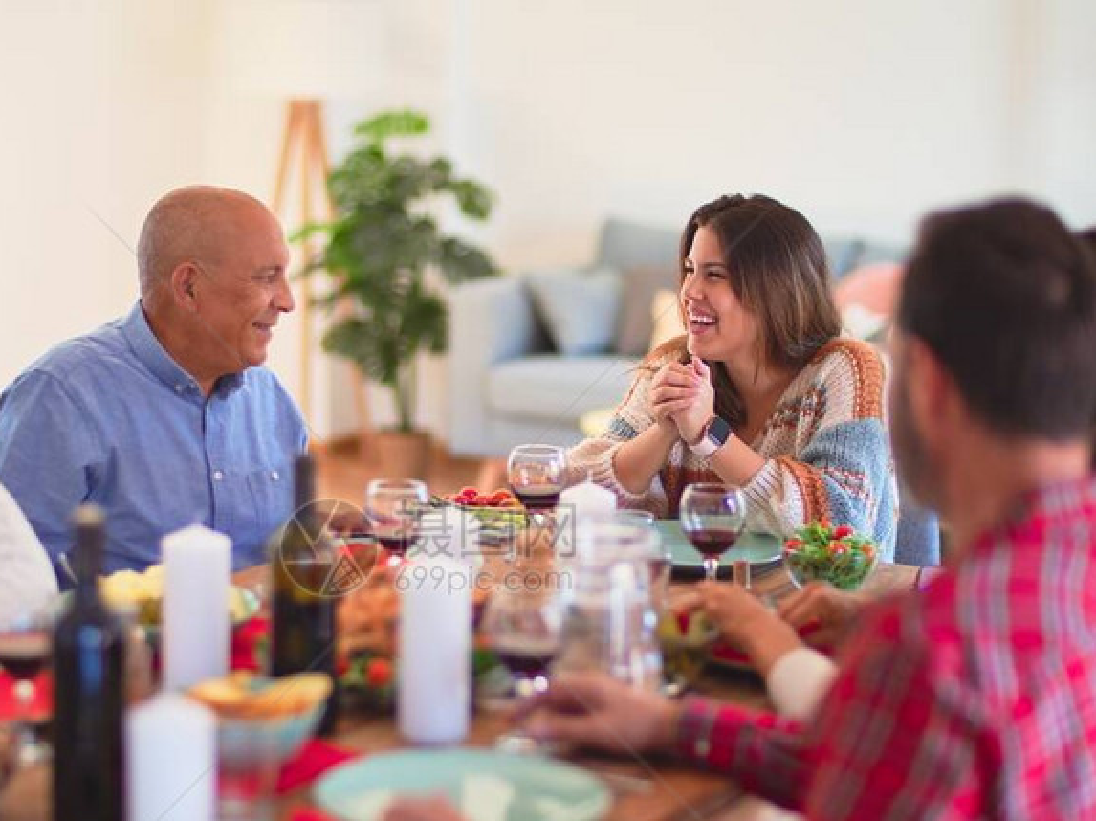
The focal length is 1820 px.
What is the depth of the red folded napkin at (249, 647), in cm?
187.9
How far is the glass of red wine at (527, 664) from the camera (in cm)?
168.2
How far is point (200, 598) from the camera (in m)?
1.678
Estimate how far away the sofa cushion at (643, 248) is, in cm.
682.8
